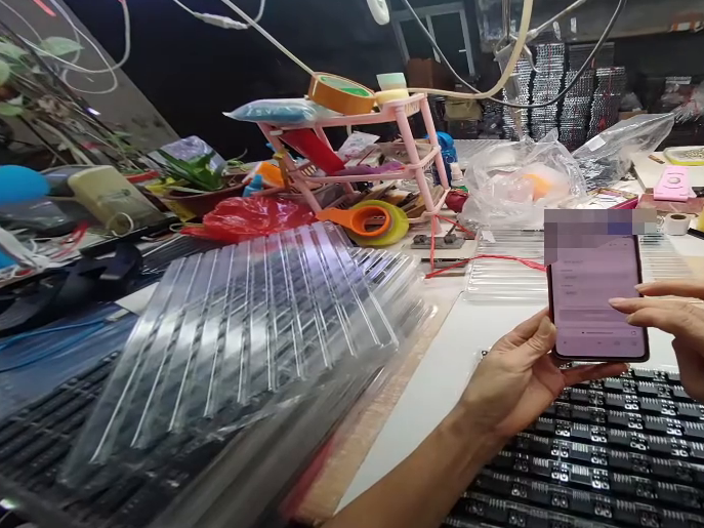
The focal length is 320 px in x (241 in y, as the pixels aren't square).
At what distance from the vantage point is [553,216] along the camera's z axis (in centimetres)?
23.6

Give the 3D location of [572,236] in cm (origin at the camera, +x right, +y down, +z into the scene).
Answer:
(18.2, -3.0, 23.1)

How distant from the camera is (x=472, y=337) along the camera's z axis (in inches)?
15.93

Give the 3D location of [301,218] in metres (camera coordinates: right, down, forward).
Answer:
(-0.102, -0.136, 0.806)

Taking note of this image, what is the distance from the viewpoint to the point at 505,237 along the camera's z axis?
0.535 m

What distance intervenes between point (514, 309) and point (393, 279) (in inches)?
6.91

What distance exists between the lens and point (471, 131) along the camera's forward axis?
3118 mm

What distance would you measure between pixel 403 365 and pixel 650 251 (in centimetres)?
45.2

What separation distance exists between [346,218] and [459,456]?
1.880 feet

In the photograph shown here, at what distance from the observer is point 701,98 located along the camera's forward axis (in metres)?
1.322

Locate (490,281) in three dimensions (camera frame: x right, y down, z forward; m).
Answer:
(0.200, 0.040, 0.457)

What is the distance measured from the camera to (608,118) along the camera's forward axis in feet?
6.914

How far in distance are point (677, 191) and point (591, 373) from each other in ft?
2.110

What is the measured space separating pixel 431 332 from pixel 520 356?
225 millimetres

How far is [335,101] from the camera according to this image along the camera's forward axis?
53.9 centimetres

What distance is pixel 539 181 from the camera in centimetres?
57.5

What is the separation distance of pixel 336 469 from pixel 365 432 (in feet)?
0.133

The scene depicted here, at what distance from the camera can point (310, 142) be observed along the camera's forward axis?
64.9 centimetres
